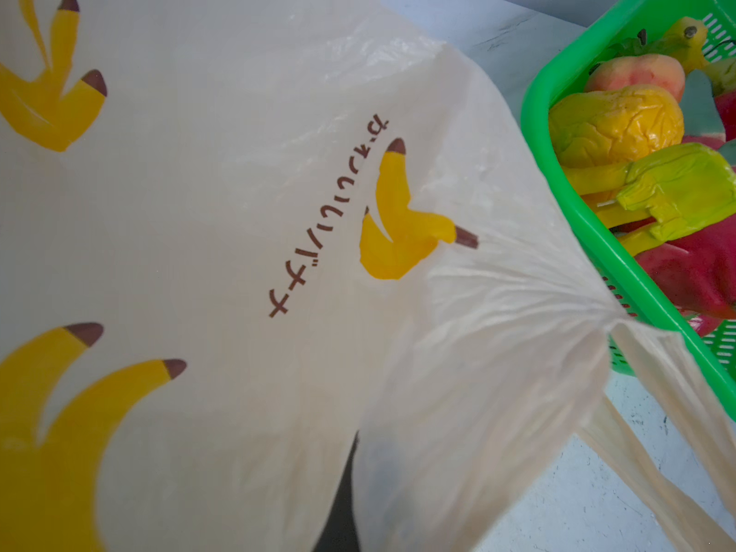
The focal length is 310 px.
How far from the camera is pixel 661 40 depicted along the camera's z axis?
0.219 metres

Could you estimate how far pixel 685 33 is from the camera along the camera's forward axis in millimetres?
210

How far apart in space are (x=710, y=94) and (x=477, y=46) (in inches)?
7.54

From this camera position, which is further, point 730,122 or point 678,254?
point 730,122

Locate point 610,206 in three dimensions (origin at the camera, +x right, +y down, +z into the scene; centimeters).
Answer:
(13.9, -3.8, 17.4)

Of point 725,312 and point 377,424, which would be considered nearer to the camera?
point 377,424

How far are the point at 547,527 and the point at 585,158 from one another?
23.9cm

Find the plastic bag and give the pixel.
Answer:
(228, 239)

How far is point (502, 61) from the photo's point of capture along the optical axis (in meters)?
0.316

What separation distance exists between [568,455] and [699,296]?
0.141 meters

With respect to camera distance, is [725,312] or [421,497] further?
[725,312]

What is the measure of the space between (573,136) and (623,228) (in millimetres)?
62

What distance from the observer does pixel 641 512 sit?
0.246 meters

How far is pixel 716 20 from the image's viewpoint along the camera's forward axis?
30.4 cm

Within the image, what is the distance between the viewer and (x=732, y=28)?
0.987 ft

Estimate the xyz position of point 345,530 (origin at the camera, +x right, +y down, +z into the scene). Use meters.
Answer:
(-0.004, 0.046, 0.061)

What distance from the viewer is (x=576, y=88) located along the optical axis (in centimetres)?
22.1

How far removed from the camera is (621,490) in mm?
245
